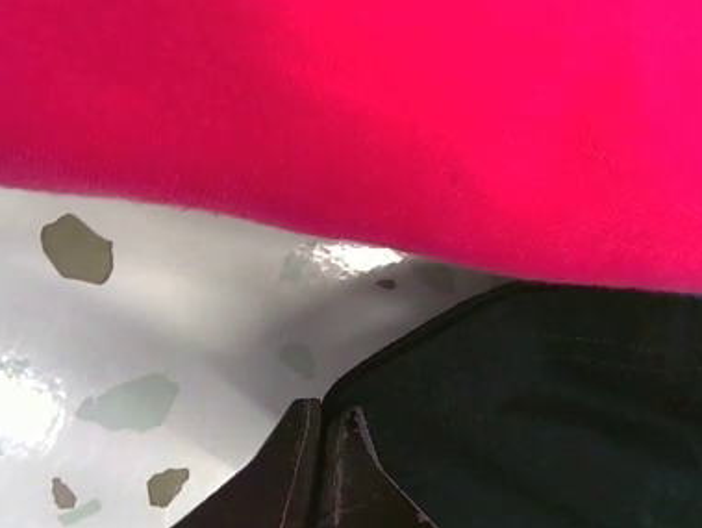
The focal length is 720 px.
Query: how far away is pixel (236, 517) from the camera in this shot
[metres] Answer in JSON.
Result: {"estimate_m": 0.086}
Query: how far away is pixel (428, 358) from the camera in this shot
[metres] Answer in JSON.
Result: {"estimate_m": 0.195}
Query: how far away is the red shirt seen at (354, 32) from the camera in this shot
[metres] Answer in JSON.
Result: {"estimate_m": 0.079}
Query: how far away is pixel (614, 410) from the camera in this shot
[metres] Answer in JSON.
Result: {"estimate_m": 0.204}
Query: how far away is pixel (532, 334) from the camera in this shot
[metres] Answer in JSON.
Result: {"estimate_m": 0.201}
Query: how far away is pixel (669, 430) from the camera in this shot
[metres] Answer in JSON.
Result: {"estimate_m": 0.209}
